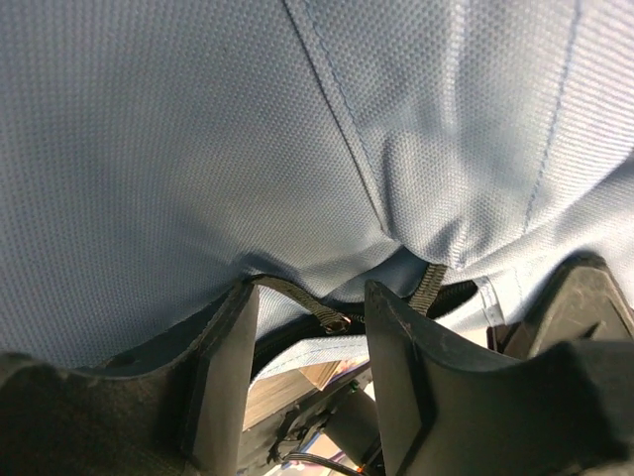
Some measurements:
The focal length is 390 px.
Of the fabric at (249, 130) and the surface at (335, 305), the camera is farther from the surface at (335, 305).
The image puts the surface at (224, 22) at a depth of 8 cm.
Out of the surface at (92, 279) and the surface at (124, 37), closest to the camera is the surface at (124, 37).
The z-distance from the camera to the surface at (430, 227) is 13 cm.
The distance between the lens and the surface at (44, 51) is 7 cm.
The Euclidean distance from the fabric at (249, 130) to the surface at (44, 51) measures 4 cm.
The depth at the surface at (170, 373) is 6 cm.
